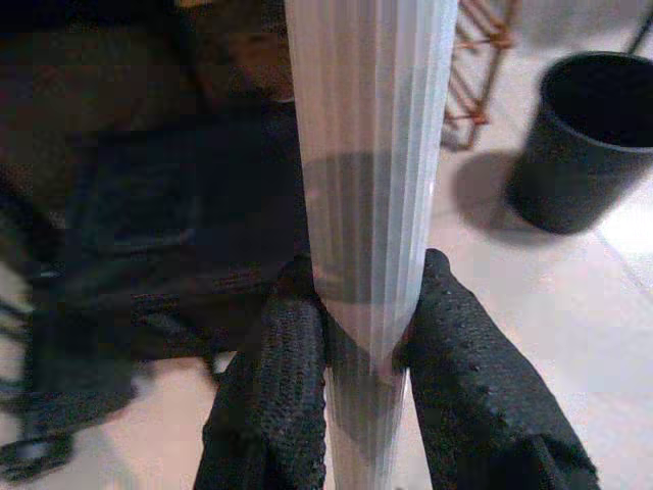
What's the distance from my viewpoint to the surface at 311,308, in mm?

75 millimetres

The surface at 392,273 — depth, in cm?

6.9 centimetres

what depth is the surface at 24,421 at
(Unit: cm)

69.2 centimetres

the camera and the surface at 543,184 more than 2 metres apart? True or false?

false

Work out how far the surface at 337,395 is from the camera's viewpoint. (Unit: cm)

9.5 centimetres

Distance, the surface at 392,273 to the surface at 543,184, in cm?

85.2 centimetres

